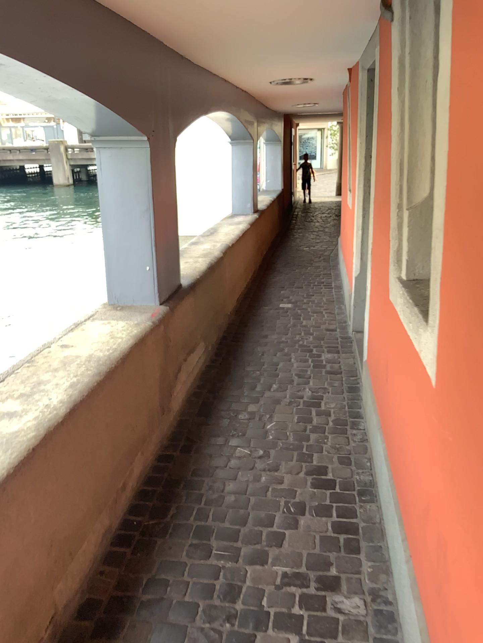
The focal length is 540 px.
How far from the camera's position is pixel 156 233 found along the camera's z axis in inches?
115

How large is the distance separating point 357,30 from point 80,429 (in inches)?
92.1

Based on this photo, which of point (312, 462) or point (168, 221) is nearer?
point (312, 462)

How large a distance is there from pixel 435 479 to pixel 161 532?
4.13 ft

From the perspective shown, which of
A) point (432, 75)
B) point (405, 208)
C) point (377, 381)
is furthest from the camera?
point (377, 381)

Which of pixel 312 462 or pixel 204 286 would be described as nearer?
pixel 312 462

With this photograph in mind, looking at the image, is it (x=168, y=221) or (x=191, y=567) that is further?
(x=168, y=221)

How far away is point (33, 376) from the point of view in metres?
2.00

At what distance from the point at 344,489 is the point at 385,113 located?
5.74 feet

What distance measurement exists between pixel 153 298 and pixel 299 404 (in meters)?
1.04

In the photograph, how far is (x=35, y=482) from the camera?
1.59 metres

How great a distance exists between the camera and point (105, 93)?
6.99ft

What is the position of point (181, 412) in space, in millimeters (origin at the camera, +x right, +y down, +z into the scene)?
(-342, 562, 3096)

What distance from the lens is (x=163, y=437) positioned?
282cm

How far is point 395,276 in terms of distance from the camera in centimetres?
201

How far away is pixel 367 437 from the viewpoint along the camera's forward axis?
2682 millimetres

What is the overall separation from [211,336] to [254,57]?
6.19 feet

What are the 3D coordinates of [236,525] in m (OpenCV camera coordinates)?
(-0.02, 0.85, 2.17)

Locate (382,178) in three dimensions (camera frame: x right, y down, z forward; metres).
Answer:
(0.71, -0.69, 2.70)

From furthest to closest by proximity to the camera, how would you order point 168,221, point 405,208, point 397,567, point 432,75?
1. point 168,221
2. point 405,208
3. point 397,567
4. point 432,75

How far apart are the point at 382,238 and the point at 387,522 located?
1.35 m

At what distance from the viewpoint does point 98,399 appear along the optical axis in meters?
2.03

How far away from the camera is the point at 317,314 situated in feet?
15.4
